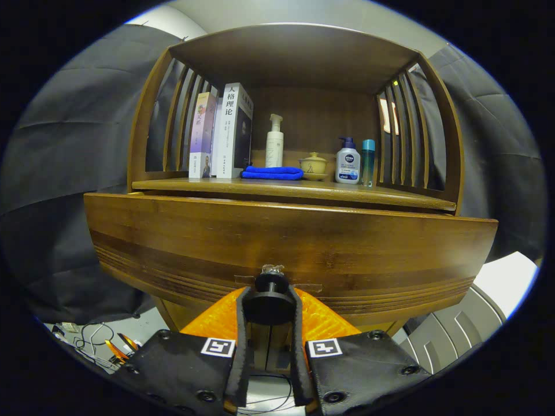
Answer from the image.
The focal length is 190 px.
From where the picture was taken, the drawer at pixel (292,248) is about 153 mm away.
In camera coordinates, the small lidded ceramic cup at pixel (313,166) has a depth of 453 mm.
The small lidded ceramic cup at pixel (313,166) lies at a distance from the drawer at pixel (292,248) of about 348 mm.
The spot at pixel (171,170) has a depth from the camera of 373 mm.
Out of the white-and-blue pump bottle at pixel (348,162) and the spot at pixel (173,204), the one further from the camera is the white-and-blue pump bottle at pixel (348,162).
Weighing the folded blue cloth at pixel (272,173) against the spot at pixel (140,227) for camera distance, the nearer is the spot at pixel (140,227).
